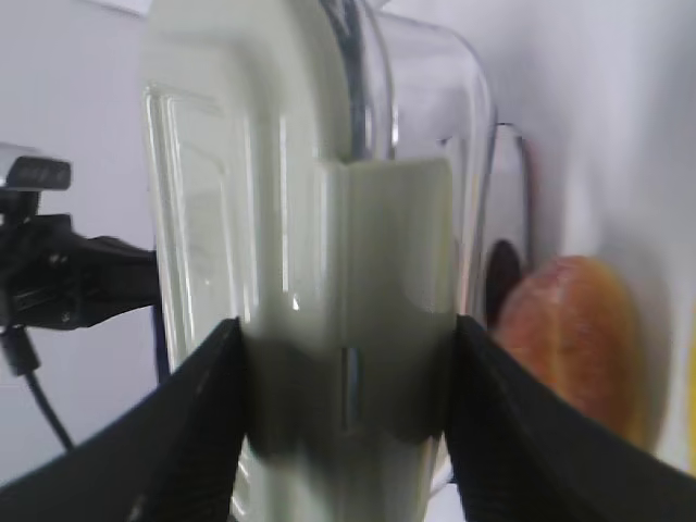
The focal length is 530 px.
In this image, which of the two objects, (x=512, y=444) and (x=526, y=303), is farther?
(x=526, y=303)

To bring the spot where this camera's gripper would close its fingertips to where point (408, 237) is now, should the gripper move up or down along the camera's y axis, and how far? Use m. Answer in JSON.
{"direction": "up", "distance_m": 0.026}

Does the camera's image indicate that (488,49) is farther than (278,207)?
Yes

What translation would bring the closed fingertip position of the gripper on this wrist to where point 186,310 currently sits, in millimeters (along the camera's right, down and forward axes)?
(-44, -6, 27)

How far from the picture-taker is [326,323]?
8.8 cm

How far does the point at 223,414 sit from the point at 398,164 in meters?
0.052

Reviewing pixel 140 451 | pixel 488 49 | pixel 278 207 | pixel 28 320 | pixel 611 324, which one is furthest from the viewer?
pixel 488 49

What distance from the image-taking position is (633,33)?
285mm

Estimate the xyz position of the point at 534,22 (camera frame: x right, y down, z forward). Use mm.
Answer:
(122, -145, 357)

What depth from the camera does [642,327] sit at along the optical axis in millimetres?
261

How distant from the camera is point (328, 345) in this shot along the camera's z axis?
0.089 metres

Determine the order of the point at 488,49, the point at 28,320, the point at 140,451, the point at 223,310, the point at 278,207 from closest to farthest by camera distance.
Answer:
the point at 140,451 < the point at 278,207 < the point at 223,310 < the point at 28,320 < the point at 488,49

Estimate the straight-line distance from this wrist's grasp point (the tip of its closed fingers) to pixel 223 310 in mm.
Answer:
30

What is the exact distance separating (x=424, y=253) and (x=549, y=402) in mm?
30

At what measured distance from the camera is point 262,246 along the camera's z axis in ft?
0.312

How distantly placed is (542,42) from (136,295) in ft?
1.024

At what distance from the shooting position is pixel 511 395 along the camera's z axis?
84 mm

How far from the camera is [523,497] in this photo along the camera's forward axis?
6.9 centimetres

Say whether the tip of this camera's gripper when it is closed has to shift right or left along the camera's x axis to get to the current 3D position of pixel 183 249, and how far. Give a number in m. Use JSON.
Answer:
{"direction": "left", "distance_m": 0.042}

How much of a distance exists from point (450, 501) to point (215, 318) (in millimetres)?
306

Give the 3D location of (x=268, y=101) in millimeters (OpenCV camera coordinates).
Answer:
(-14, -23, 88)

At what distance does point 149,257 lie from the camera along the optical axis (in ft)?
1.177

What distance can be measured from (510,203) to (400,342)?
0.254 meters

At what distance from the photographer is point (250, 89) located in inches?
3.52

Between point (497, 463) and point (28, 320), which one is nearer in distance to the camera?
point (497, 463)

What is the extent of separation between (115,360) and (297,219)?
0.796m

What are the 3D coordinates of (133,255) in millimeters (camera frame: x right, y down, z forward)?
(-144, 9, 356)
